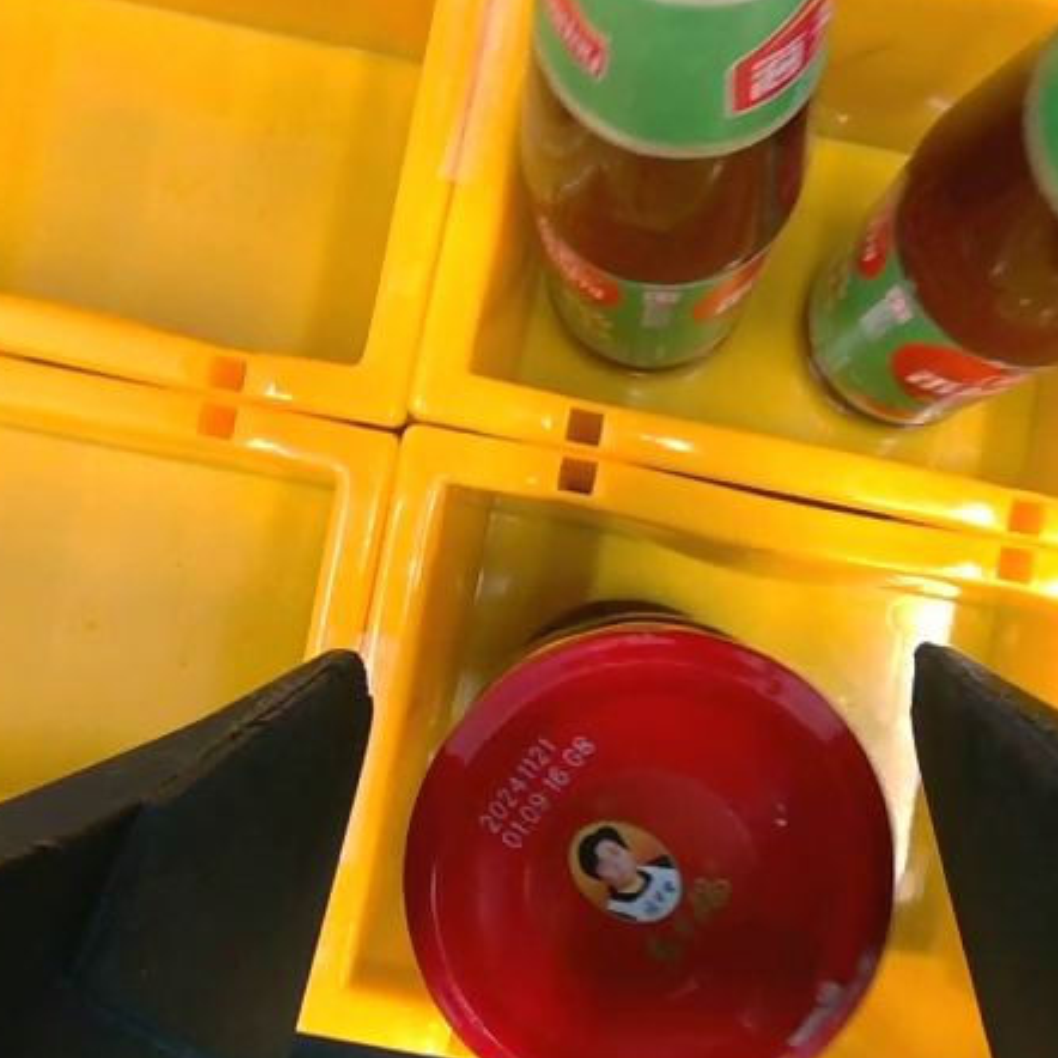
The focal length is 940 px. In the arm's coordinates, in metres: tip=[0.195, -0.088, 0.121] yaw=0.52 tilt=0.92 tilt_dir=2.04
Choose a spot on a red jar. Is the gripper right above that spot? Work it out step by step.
Red jar: at (649, 872)
Where the gripper would land: (635, 669)
Offset right in the image: about 0.000 m
Offset up in the image: about -0.024 m
Image right, in the arm's axes = (cos(yaw), sin(yaw)) = (cos(0.52), sin(0.52)) = (0.868, 0.497)
Image up, in the arm's axes = (-sin(yaw), cos(yaw)) = (-0.497, 0.868)
Move = offset right * image right + offset up * image up = 0.000 * (0.868, 0.497) + (-0.024) * (-0.497, 0.868) = (0.012, -0.021) m
Goal = tip + move = (0.195, -0.088) + (0.012, -0.021) = (0.207, -0.109) m
Distance to move = sqrt(0.012^2 + (-0.021)^2) = 0.024 m
Lined up (within 0.02 m)? 0.024 >= 0.02, so no
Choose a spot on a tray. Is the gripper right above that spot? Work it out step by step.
Tray: at (89, 573)
Where the gripper would land: (635, 669)
Offset right in the image: about -0.143 m
Offset up in the image: about 0.017 m
Image right, in the arm's axes = (cos(yaw), sin(yaw)) = (cos(0.52), sin(0.52)) = (0.868, 0.497)
Image up, in the arm's axes = (-sin(yaw), cos(yaw)) = (-0.497, 0.868)
Move = offset right * image right + offset up * image up = -0.143 * (0.868, 0.497) + 0.017 * (-0.497, 0.868) = (-0.133, -0.056) m
Goal = tip + move = (0.195, -0.088) + (-0.133, -0.056) = (0.062, -0.144) m
Distance to move = sqrt((-0.133)^2 + (-0.056)^2) = 0.144 m
Lined up (within 0.02 m)? 0.144 >= 0.02, so no
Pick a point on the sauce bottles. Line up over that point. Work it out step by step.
Sauce bottles: at (666, 192)
Where the gripper would land: (635, 669)
Offset right in the image: about 0.004 m
Offset up in the image: about 0.073 m
Image right, in the arm's axes = (cos(yaw), sin(yaw)) = (cos(0.52), sin(0.52)) = (0.868, 0.497)
Image up, in the arm's axes = (-sin(yaw), cos(yaw)) = (-0.497, 0.868)
Move = offset right * image right + offset up * image up = 0.004 * (0.868, 0.497) + 0.073 * (-0.497, 0.868) = (-0.033, 0.065) m
Goal = tip + move = (0.195, -0.088) + (-0.033, 0.065) = (0.162, -0.023) m
Distance to move = sqrt((-0.033)^2 + 0.065^2) = 0.073 m
Lined up already (within 0.02 m)? 0.073 >= 0.02, so no
